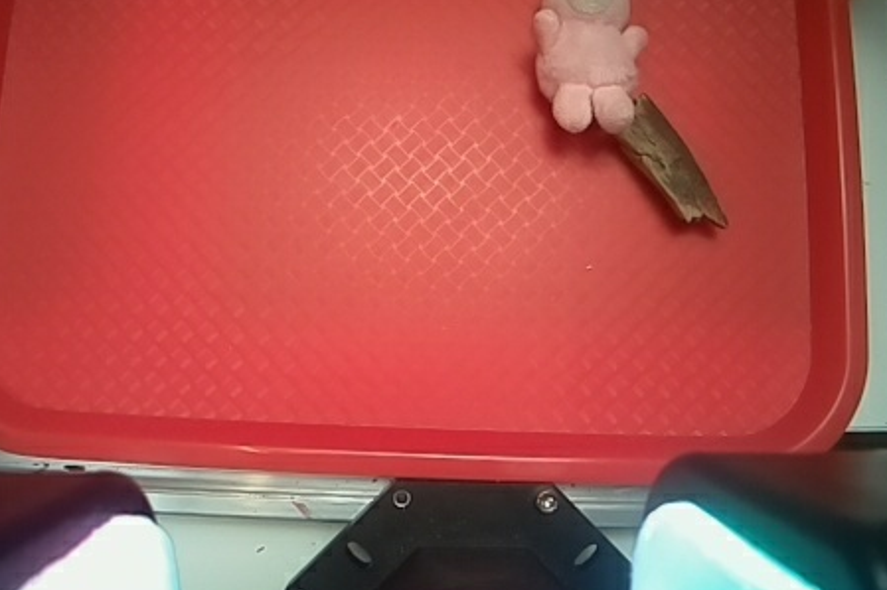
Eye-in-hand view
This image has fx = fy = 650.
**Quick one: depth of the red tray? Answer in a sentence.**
Along the camera's viewing axis, the red tray is 29.3 cm out.

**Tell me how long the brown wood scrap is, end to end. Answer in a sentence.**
The estimate for the length of the brown wood scrap is 5.5 cm.

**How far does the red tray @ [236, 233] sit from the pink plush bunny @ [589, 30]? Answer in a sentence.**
The pink plush bunny and the red tray sit about 17.4 cm from each other.

